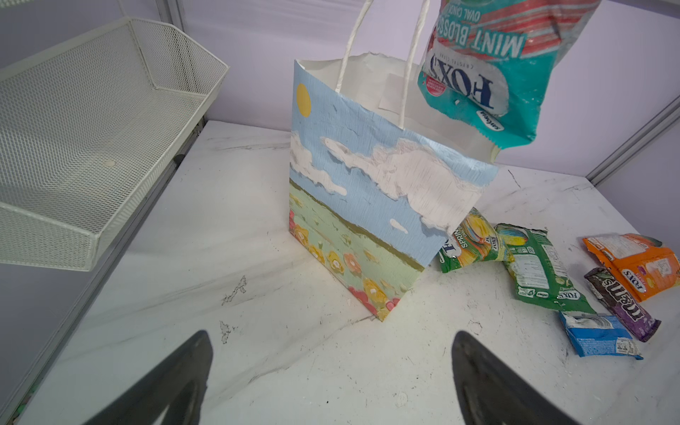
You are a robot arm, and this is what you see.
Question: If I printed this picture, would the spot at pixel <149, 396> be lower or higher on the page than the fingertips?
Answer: Lower

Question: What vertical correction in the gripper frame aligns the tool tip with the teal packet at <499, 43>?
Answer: Up 10.7 cm

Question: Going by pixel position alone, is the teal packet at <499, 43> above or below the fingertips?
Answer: Above

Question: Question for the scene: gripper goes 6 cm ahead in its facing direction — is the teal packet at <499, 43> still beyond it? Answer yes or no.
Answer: Yes

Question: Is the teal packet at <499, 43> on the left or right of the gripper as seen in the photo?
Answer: right

